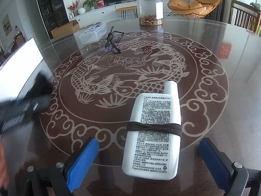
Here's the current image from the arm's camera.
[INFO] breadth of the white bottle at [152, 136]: 0.050 meters
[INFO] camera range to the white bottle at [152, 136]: 0.103 meters
